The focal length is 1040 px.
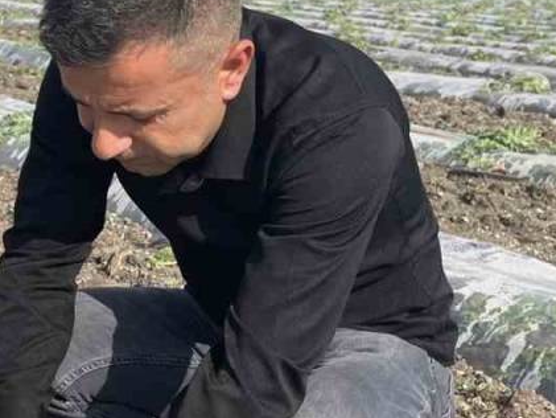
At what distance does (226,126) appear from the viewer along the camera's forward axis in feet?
7.20

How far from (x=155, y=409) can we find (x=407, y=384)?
729 millimetres

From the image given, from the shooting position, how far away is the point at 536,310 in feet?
13.3

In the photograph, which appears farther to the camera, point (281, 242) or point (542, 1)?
point (542, 1)

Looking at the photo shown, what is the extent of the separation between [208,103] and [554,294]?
247 centimetres

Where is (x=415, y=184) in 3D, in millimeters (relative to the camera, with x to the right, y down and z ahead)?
(308, -54, 2518)

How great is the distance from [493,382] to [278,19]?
2.04 meters

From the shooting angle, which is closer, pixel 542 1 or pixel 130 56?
pixel 130 56

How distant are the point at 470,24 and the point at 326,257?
17.3 meters

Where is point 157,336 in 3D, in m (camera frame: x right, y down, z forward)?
(-0.33, 0.35, 2.88)

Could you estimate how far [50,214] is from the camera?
93.0 inches

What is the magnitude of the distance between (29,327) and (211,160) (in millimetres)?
571

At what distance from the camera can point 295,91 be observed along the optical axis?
2156 mm

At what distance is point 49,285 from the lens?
7.85ft

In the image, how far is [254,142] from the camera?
2.22m

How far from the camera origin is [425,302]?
2.64 metres

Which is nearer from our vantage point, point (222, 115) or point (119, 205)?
point (222, 115)

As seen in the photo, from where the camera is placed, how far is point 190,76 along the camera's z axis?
1.92 metres

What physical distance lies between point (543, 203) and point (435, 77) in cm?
462

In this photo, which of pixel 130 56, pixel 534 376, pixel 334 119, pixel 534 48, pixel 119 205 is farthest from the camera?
pixel 534 48

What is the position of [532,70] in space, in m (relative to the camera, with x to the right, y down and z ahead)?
(2.74, -1.51, 12.33)

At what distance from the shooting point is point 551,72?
12161 millimetres

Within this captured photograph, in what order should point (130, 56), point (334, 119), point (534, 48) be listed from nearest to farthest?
point (130, 56) → point (334, 119) → point (534, 48)
